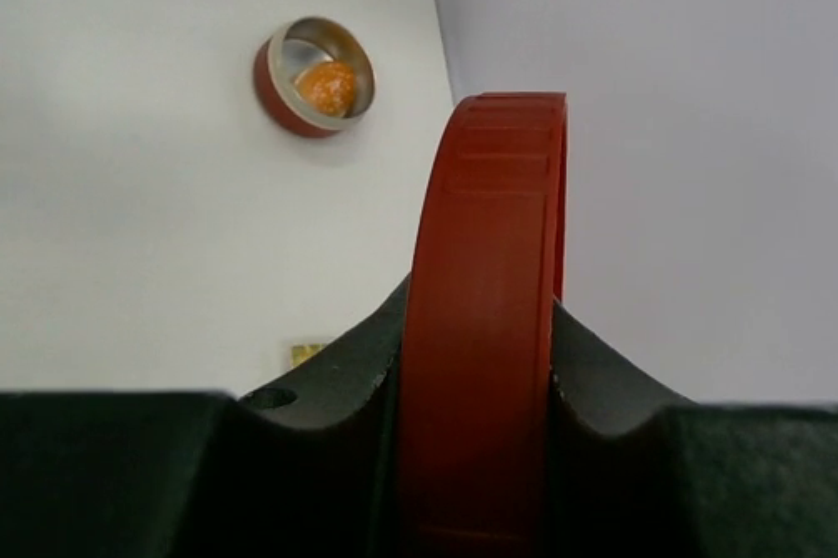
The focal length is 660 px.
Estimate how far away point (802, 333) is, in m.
0.563
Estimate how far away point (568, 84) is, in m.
0.737
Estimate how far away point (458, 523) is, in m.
0.084
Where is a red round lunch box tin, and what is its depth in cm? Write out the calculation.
Location: (315, 79)
Edges: (272, 37), (357, 122)
Span in the image = √((357 - 272)² + (122 - 37)²) = 120 px
Physical span ≈ 11.0 cm
Depth = focal length × physical span / span in the image = 660 × 11.0 / 120 = 60.5 cm
